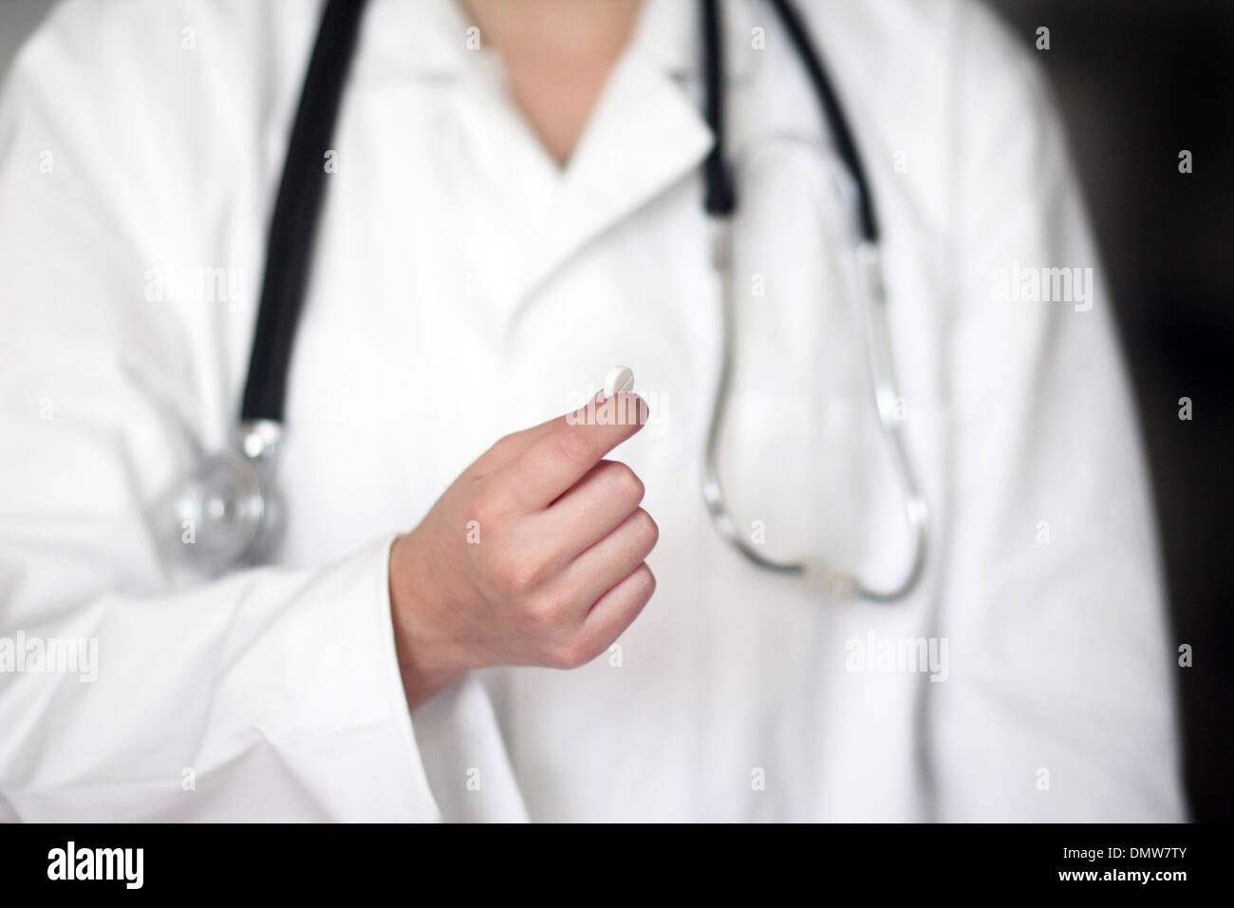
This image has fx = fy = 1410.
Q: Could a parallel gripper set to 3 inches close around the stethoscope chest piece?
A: Yes
